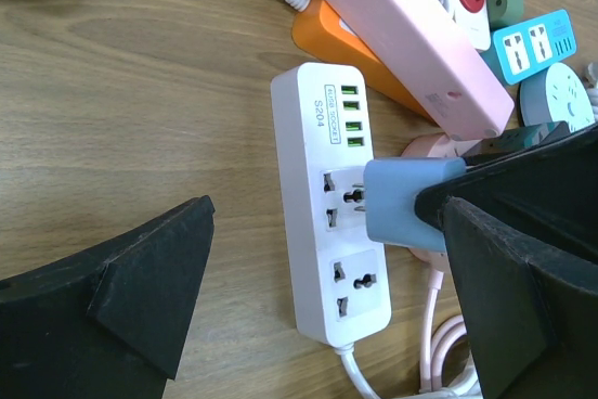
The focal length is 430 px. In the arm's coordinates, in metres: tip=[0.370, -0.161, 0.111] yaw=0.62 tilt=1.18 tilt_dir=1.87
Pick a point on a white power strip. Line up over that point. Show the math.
White power strip: at (339, 283)
Spot straight below the gripper: (221, 217)
Gap right in the picture ≈ 0.058 m
Gap up in the picture ≈ -0.035 m
Picture right, in the arm's axes = (cos(yaw), sin(yaw)) = (cos(0.62), sin(0.62)) = (0.814, 0.581)
Picture up, in the arm's axes = (-sin(yaw), cos(yaw)) = (-0.581, 0.814)
Move = gap right × picture right + gap up × picture up = 0.058 × (0.814, 0.581) + (-0.035) × (-0.581, 0.814) = (0.068, 0.005) m
Target = tip + move = (0.370, -0.161) + (0.068, 0.005) = (0.438, -0.156) m
Distance to move = √(0.068² + 0.005²) = 0.068 m
Lined up before moving (within 0.02 m)? 0.068 ≥ 0.02, so no
